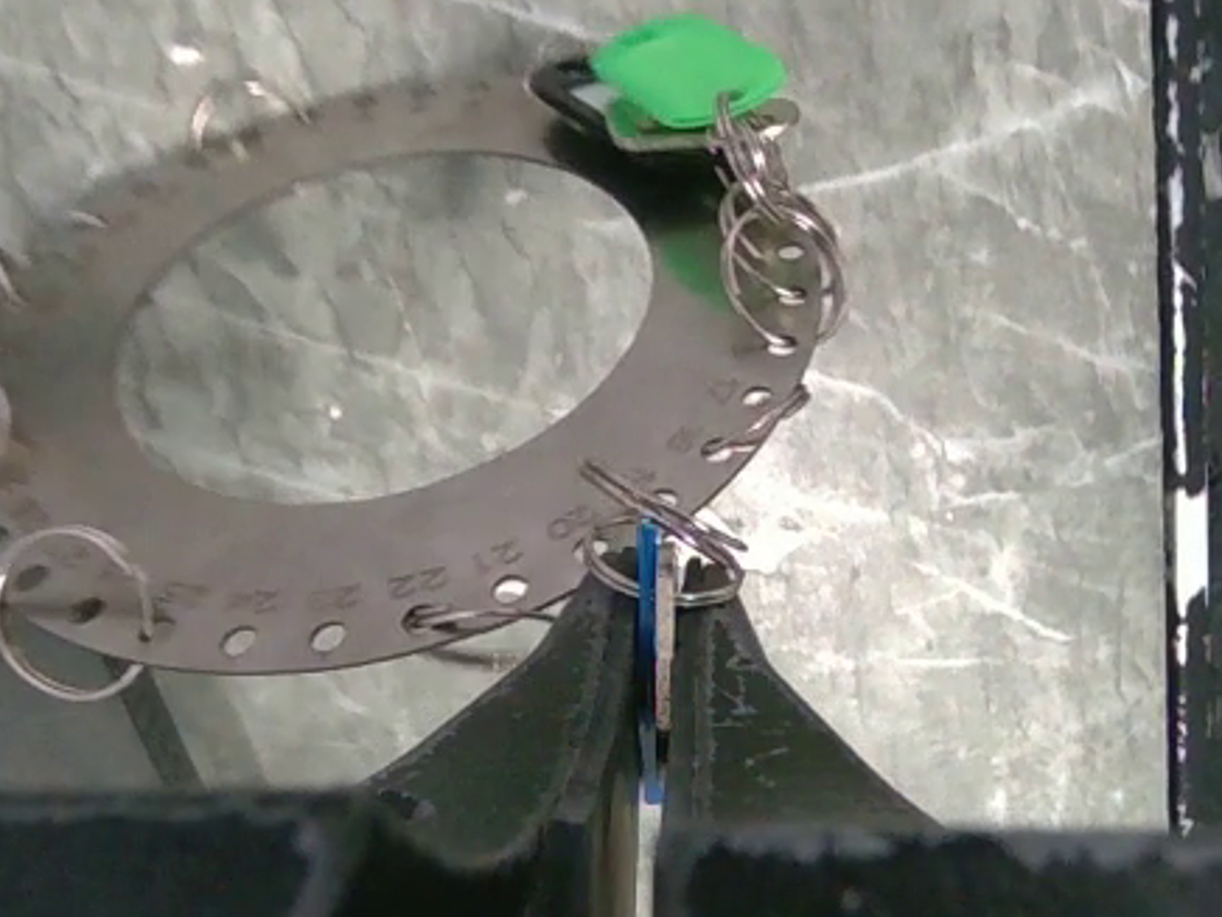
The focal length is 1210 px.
would the green key at (679,57) be more than 50 mm across
=> No.
